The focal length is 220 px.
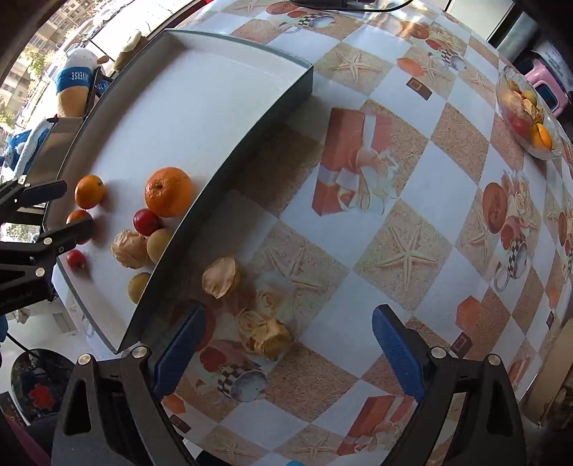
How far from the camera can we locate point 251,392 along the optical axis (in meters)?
0.156

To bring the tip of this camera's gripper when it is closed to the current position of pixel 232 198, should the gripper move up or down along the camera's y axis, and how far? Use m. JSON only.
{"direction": "up", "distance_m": 0.071}

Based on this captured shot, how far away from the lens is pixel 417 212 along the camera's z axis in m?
0.147

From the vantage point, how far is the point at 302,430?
152 millimetres

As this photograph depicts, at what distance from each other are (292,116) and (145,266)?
0.568 feet

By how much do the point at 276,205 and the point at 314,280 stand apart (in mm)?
60

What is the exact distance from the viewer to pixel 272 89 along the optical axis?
0.155 meters

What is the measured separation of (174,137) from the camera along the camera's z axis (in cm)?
16.0

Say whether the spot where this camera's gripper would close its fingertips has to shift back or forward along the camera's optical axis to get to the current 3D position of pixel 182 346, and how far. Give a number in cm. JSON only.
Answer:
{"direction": "back", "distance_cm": 4.9}

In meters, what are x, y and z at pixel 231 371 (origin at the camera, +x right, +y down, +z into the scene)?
(-0.047, 0.104, 0.158)

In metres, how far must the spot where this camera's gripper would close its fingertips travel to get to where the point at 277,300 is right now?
0.028

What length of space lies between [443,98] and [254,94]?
7.29 inches

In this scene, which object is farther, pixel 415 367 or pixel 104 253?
pixel 104 253

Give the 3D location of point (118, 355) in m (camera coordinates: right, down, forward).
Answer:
(-0.187, 0.121, 0.167)

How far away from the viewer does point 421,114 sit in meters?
0.145

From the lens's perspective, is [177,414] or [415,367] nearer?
[415,367]

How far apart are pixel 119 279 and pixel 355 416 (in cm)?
25.3

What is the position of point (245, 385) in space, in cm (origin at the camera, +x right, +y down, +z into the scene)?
(-3.7, 11.8, 15.7)

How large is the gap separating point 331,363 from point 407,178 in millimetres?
154

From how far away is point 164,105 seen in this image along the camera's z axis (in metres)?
0.162

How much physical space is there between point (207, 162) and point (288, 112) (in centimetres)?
7.4

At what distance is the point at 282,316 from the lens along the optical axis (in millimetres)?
155

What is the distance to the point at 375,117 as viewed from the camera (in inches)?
5.89

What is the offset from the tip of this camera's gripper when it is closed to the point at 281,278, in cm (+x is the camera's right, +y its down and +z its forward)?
(-0.6, -1.3, 2.6)
